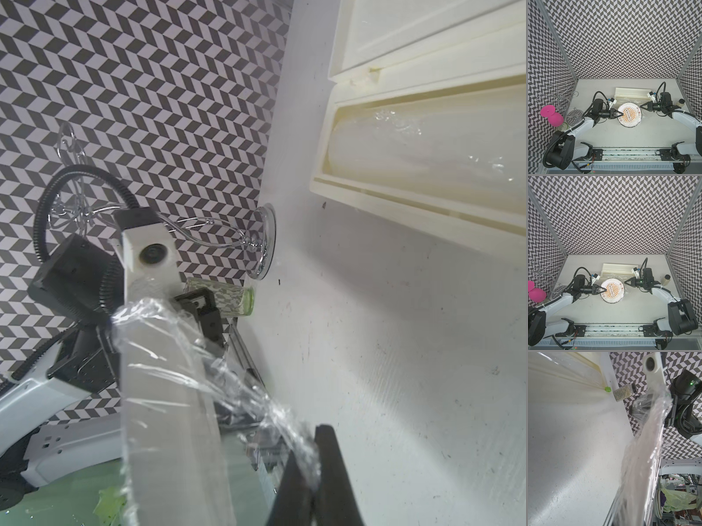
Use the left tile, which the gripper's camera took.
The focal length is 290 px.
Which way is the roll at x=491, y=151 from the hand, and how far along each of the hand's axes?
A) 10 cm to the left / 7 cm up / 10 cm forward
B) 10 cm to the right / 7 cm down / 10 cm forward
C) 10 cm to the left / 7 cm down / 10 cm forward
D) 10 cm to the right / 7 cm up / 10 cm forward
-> D)
